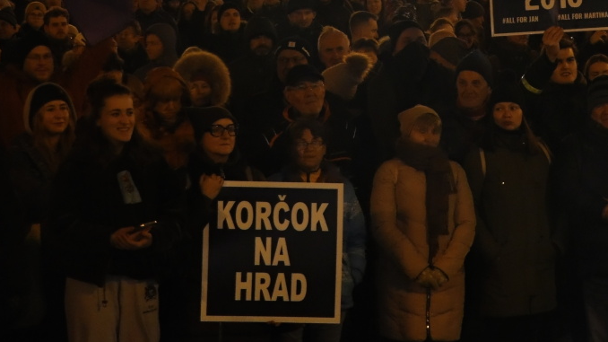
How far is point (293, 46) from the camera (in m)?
11.830
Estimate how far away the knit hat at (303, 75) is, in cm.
1040.0
